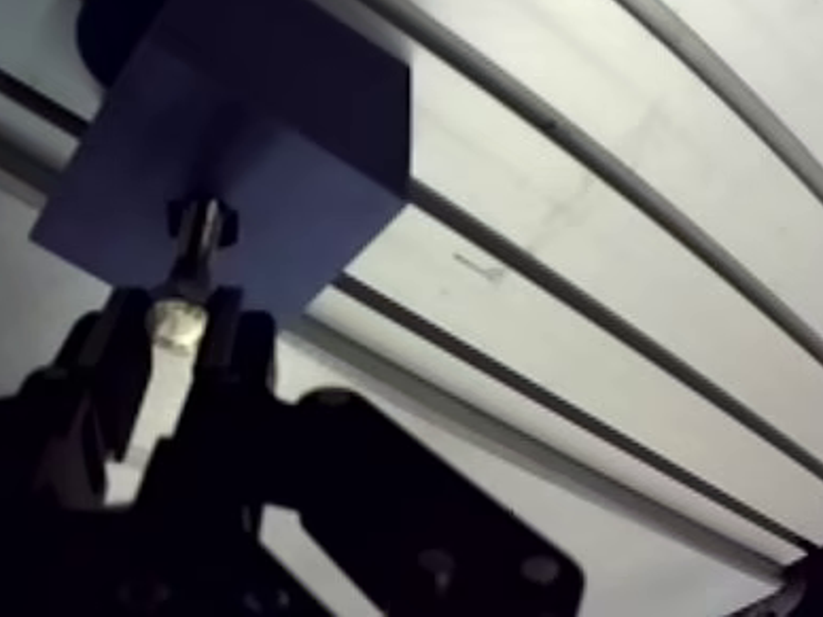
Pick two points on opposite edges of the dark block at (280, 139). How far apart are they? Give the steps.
True span ≈ 7.6 cm
Endpoints: (106, 102), (408, 167)
Span in the image = sqrt((408 - 106)^2 + (167 - 102)^2) = 309 px
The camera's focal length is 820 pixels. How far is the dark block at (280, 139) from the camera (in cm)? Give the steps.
Distance from the camera = focal length * true span / span in the image = 820 * 7.6 / 309 = 20.2 cm
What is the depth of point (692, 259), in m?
0.284
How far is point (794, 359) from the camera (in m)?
0.314
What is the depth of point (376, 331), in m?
0.325
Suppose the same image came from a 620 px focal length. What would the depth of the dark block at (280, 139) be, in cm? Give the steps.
Distance from the camera = focal length * true span / span in the image = 620 * 7.6 / 309 = 15.2 cm
